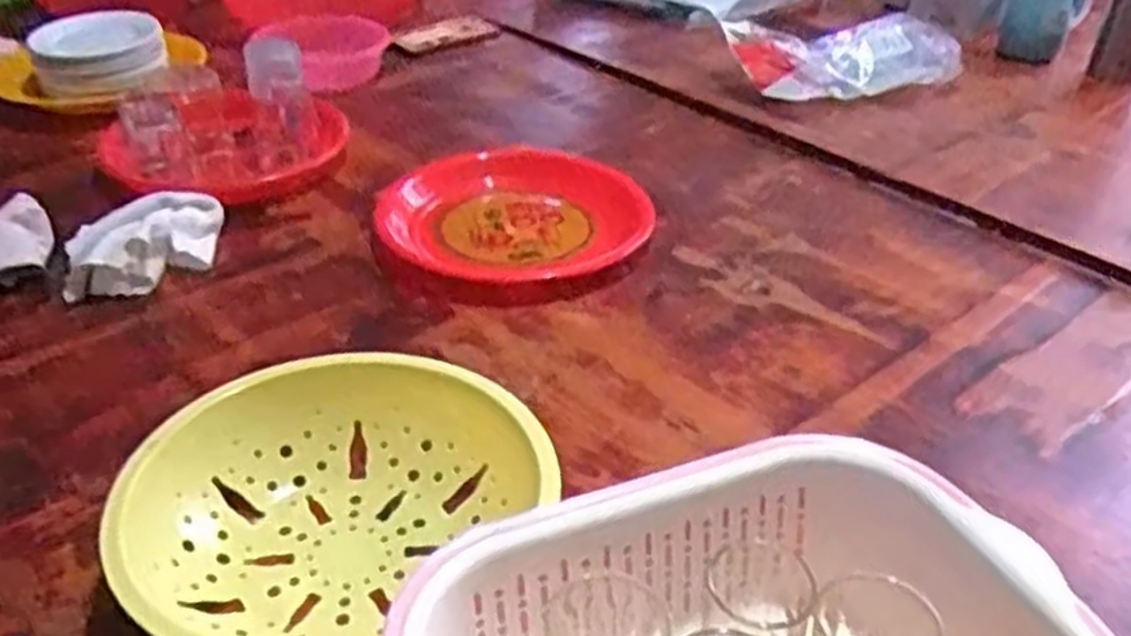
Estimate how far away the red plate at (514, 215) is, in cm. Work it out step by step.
Edges: (372, 215), (656, 215)
Actual span ≈ 27.8 cm
Apparent span = 656 - 372 = 284 px
Focal length ≈ 980 px
Distance from the camera = focal length × actual span / apparent span = 980 × 27.8 / 284 = 95.9 cm
